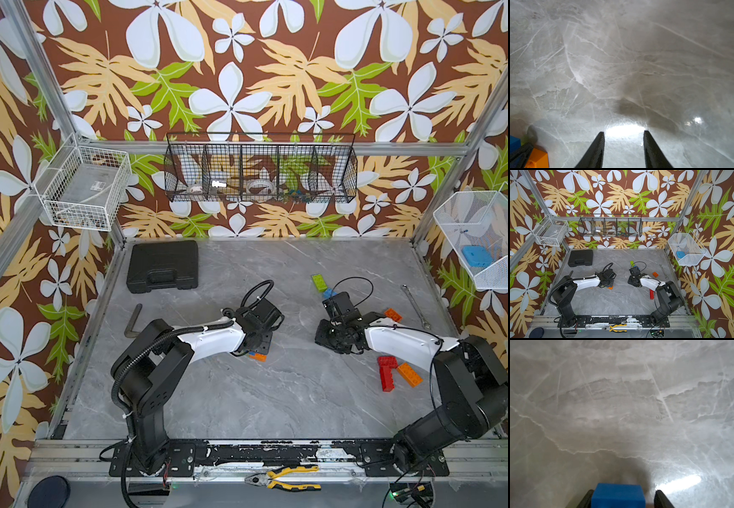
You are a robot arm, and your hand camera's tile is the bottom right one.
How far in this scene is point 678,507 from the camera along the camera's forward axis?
0.343ft

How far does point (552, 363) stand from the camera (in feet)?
0.347

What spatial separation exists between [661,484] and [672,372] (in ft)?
0.299

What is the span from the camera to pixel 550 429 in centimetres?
10.6

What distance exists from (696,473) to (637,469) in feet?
0.172

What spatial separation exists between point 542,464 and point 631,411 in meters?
0.089

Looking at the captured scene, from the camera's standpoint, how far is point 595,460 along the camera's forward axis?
105 millimetres

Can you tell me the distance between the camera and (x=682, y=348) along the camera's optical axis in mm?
104

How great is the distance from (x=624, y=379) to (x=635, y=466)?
0.071m

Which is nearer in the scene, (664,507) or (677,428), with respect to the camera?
(664,507)

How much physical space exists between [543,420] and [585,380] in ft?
0.156

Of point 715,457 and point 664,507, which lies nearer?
point 664,507

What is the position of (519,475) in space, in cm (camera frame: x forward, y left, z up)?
(10.6, 8.9, -4.2)

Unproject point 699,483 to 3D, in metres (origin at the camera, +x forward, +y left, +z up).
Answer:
(0.104, -0.069, -0.050)

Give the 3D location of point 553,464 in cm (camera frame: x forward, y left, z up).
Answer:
(10.6, 6.0, -3.3)

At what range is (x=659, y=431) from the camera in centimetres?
10.5

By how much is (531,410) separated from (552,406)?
0.060 ft

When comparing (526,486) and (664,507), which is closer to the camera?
(664,507)

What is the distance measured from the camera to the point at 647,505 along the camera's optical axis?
10.5cm

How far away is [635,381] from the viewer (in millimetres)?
105

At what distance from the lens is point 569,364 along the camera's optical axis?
10.6 centimetres
